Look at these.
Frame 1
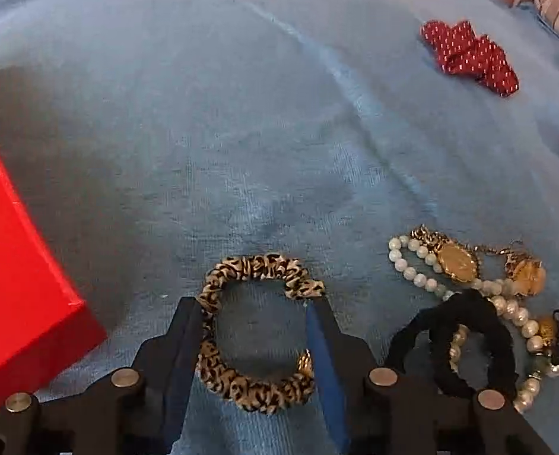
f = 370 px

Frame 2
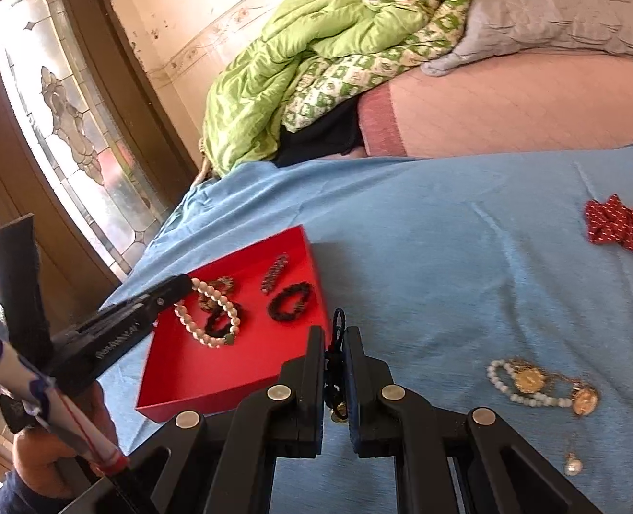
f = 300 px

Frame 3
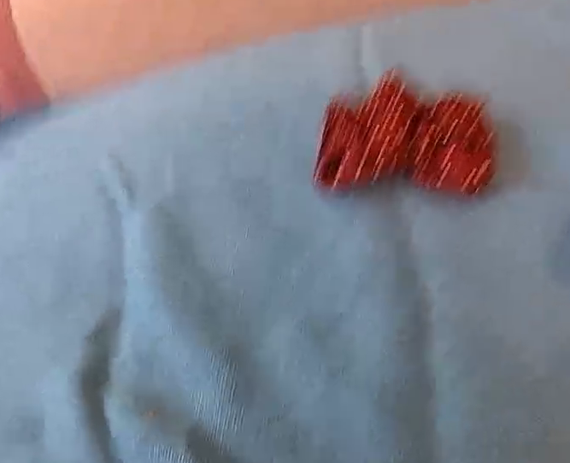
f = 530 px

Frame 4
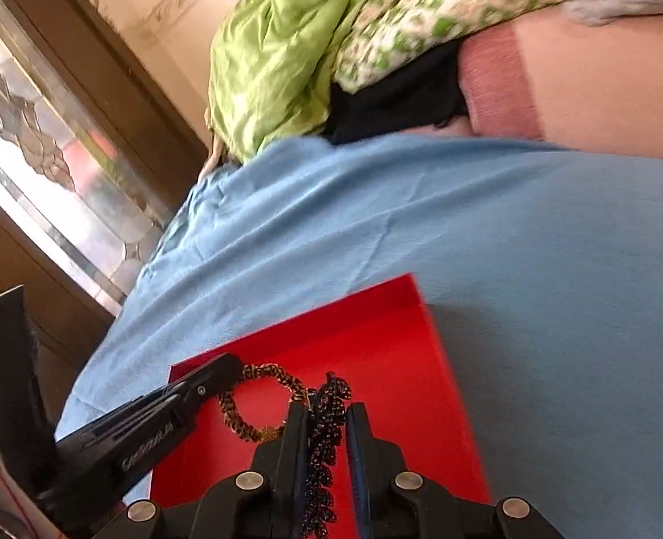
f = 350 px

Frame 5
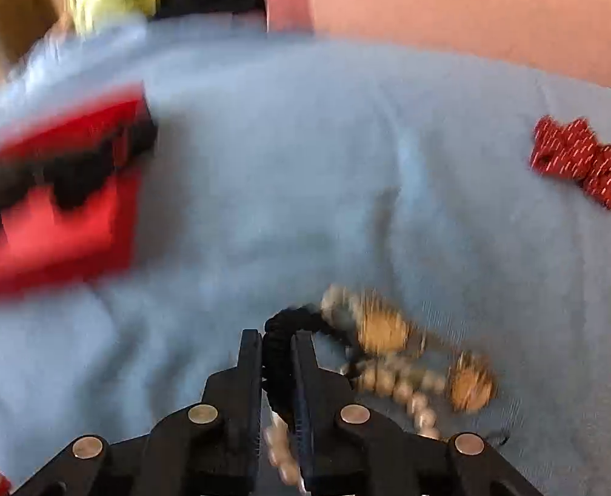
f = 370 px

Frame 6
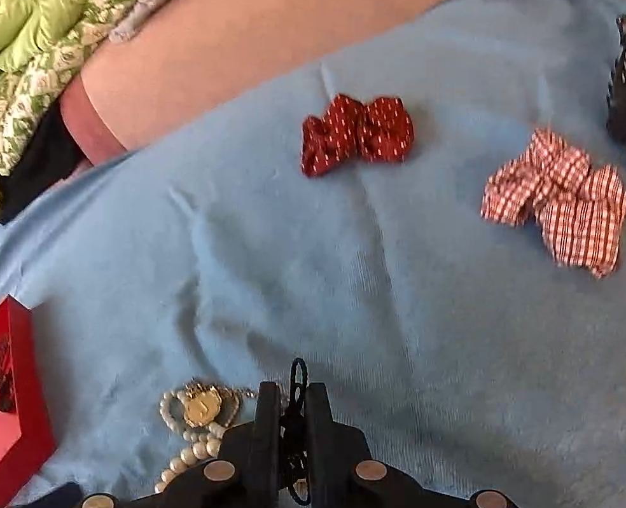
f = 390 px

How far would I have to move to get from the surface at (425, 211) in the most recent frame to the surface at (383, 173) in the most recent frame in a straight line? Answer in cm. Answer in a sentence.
From the surface at (425, 211) in the most recent frame to the surface at (383, 173) in the most recent frame it is 5.2 cm.
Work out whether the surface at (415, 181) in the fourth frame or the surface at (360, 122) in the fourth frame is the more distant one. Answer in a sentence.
Of the pair the surface at (415, 181) in the fourth frame and the surface at (360, 122) in the fourth frame, the one farther out is the surface at (360, 122) in the fourth frame.
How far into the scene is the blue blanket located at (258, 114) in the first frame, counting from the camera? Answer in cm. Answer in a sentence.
The distance between the lens and the blue blanket located at (258, 114) in the first frame is 19.8 cm.
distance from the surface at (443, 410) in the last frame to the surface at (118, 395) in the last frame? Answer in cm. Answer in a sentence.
A string stretched from the surface at (443, 410) in the last frame to the surface at (118, 395) in the last frame would measure 21.9 cm.
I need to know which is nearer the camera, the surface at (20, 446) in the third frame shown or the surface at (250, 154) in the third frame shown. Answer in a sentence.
In the comparison between the surface at (20, 446) in the third frame shown and the surface at (250, 154) in the third frame shown, the closer to the camera is the surface at (20, 446) in the third frame shown.
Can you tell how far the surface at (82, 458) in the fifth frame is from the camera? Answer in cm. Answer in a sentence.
The distance from the camera to the surface at (82, 458) in the fifth frame is 5.3 cm.
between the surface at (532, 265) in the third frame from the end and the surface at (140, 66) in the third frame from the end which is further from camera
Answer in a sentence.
Between the surface at (532, 265) in the third frame from the end and the surface at (140, 66) in the third frame from the end, the one lying at greater depth is the surface at (140, 66) in the third frame from the end.
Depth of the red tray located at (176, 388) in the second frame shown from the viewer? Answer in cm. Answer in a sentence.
Measured from the camera, the red tray located at (176, 388) in the second frame shown is 30.0 cm away.
